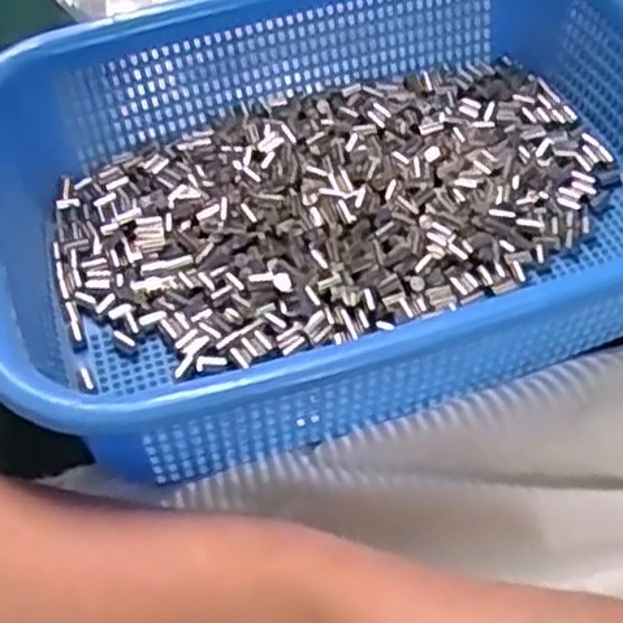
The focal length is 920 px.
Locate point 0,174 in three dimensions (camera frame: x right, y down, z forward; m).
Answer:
(-0.132, -0.059, 0.389)

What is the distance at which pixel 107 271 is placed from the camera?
37.9 centimetres

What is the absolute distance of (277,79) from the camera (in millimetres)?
425

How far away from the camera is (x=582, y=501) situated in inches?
11.95

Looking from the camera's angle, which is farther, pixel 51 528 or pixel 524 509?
pixel 524 509

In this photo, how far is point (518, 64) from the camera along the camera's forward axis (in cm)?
44.4

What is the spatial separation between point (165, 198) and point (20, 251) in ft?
0.21

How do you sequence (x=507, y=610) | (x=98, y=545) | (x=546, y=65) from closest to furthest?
(x=507, y=610) < (x=98, y=545) < (x=546, y=65)

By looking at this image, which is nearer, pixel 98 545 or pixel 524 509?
pixel 98 545

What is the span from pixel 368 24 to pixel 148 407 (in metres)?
0.24

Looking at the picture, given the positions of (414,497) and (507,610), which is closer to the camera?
(507,610)

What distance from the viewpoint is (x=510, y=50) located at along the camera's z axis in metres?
0.44

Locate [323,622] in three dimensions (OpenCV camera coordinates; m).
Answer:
(0.003, 0.074, 0.236)

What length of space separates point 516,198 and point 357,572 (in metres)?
0.20

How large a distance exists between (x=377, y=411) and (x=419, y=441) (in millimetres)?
17

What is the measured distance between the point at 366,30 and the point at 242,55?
6.1cm

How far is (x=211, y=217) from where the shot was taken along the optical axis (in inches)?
14.97

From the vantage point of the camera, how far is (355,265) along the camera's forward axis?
0.37 meters

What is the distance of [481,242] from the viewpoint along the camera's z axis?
0.38 metres

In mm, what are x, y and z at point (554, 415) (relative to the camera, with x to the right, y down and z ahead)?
(79, 33, 306)

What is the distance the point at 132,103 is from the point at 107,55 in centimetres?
2.5

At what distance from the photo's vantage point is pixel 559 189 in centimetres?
39.3

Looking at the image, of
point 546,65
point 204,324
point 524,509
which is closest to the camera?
point 524,509
